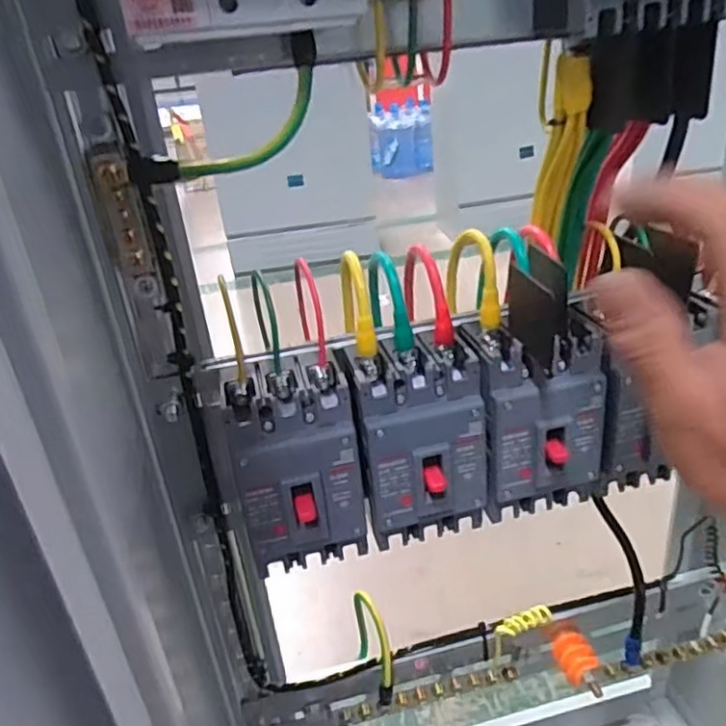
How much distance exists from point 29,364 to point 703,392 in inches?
9.15

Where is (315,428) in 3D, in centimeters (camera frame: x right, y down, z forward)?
(-2.8, 3.9, 38.7)

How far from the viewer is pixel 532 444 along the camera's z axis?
41.4 cm

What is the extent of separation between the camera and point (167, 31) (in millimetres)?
289

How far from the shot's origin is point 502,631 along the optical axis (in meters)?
0.530

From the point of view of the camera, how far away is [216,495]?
459 mm

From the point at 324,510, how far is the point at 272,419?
0.068m

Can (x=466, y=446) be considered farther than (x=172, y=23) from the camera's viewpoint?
Yes

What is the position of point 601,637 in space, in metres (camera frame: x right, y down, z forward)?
(0.226, 0.260, 0.613)

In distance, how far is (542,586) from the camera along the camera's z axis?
1.240 metres

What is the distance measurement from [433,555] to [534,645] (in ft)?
2.006

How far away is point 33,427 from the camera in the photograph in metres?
0.170

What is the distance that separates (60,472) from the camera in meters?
0.182

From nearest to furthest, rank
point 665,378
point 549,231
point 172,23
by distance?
point 665,378
point 172,23
point 549,231

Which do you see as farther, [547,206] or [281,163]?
[281,163]

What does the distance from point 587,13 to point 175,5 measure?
19.8 centimetres

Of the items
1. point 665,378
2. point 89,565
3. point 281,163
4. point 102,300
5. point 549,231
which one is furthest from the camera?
point 281,163

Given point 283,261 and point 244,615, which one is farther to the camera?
point 283,261

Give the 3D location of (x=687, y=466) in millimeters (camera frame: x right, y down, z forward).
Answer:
(134, 43, 268)

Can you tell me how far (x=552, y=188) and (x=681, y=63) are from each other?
0.095 meters

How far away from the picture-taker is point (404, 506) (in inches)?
16.31

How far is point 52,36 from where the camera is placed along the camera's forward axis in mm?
323

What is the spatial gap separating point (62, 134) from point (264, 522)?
0.246 metres
